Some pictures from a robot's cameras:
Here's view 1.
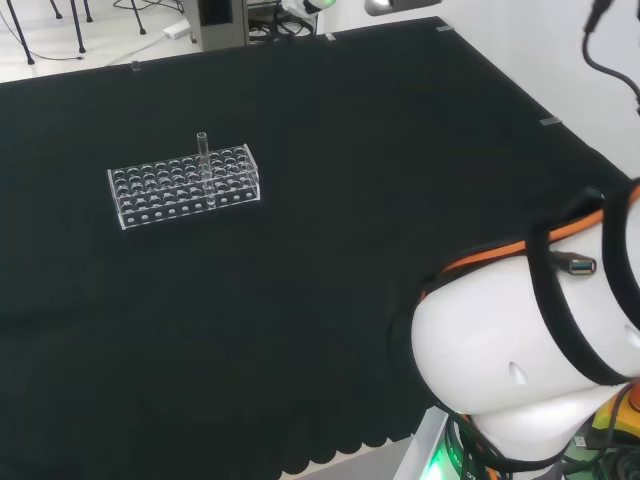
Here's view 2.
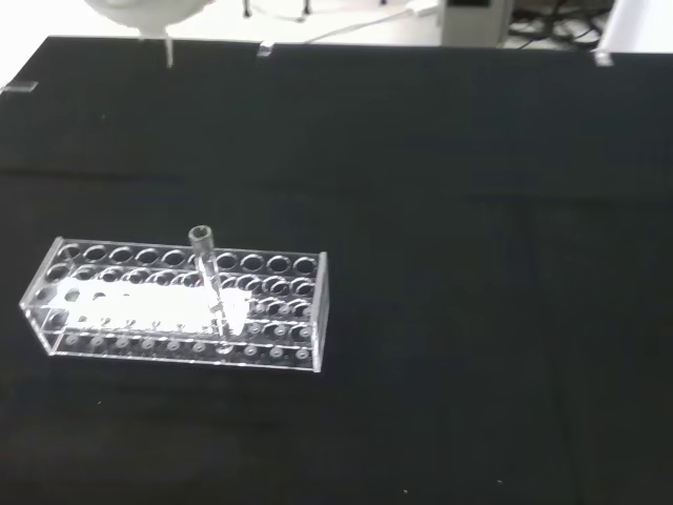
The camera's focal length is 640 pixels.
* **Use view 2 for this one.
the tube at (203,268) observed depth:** 50.3 cm.
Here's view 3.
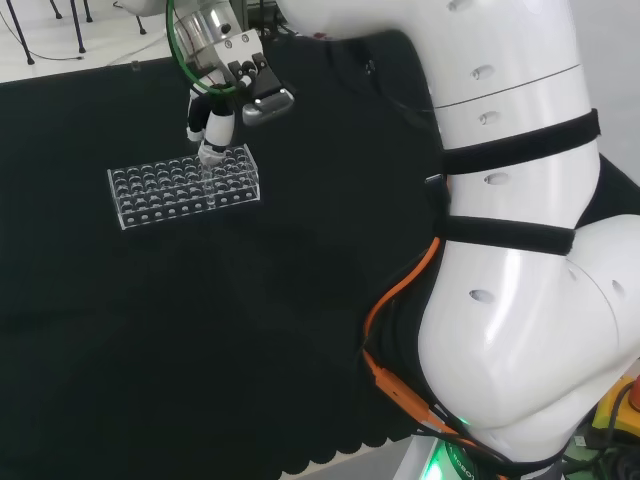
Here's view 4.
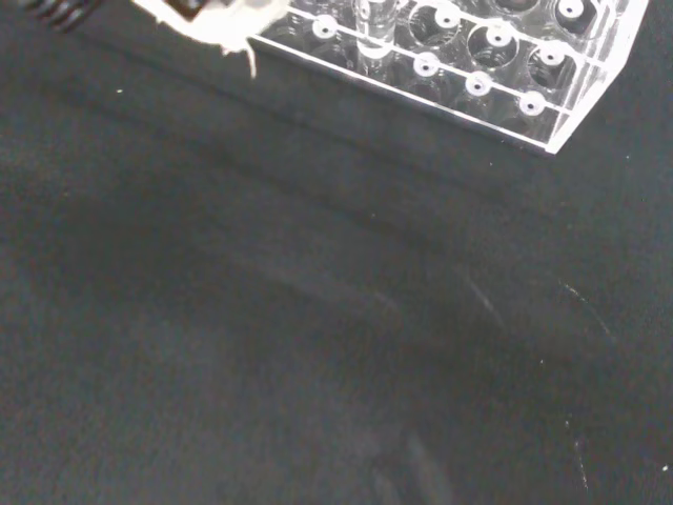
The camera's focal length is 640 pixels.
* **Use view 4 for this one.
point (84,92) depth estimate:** 28.6 cm.
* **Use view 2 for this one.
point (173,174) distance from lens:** 76.9 cm.
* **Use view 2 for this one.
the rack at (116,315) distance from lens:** 57.4 cm.
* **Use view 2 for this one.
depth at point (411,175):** 76.4 cm.
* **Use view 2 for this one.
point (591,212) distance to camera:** 71.7 cm.
